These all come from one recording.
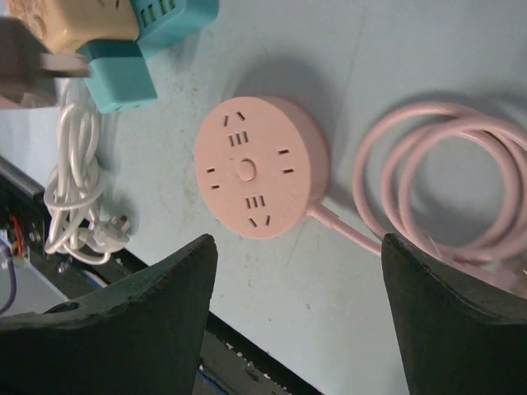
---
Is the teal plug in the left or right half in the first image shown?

Left

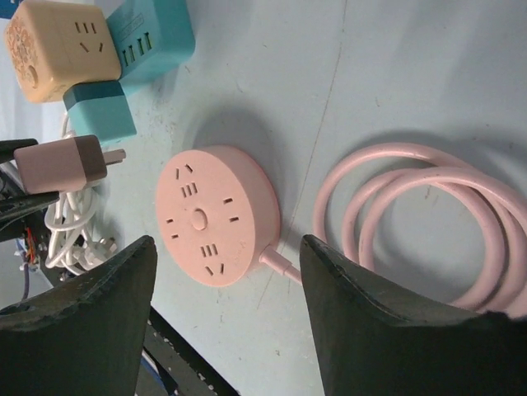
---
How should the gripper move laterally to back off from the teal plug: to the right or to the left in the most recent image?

Right

